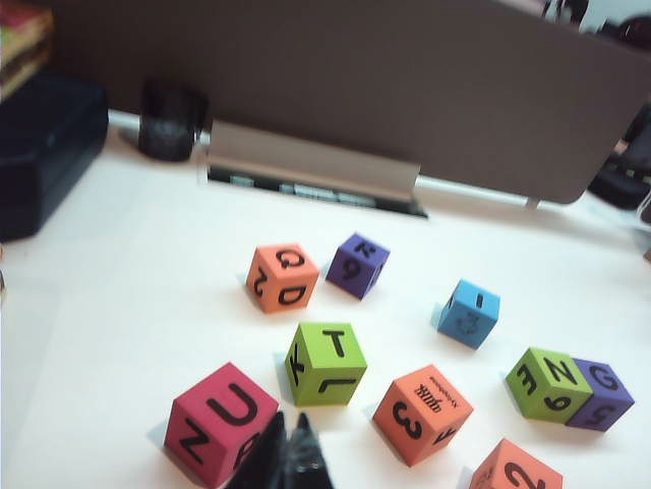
### Taking depth into account, what's the distance between the point at column 163, row 102 and the point at column 8, row 412, in cm?
Around 44.1 centimetres

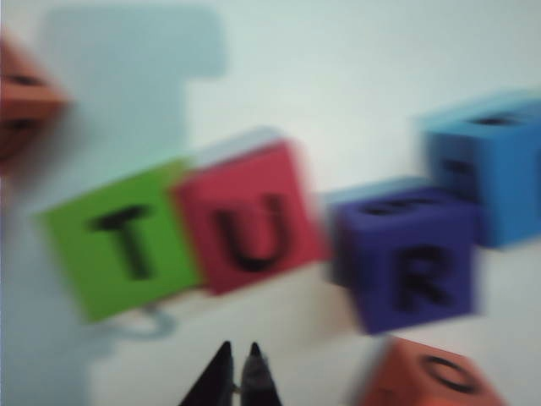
### Taking depth into account, what's the distance between the point at column 369, row 19 and the point at column 93, row 123, in cm?
Around 14.1 centimetres

